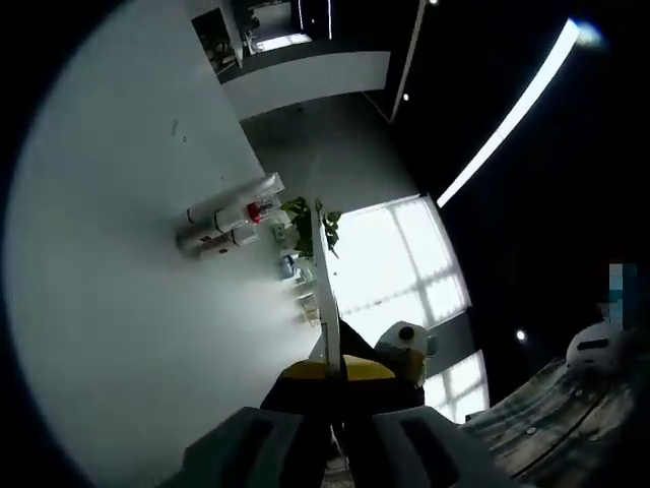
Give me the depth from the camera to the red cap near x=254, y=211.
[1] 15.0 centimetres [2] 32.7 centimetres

[2]

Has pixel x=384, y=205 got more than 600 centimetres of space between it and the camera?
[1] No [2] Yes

[1]

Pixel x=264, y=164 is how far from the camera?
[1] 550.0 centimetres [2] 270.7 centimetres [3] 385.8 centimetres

[2]

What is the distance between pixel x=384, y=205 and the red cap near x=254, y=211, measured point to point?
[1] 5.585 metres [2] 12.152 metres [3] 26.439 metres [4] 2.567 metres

[4]

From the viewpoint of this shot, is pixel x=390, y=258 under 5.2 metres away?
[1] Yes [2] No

[1]

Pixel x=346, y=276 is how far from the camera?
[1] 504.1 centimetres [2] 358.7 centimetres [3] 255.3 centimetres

[3]

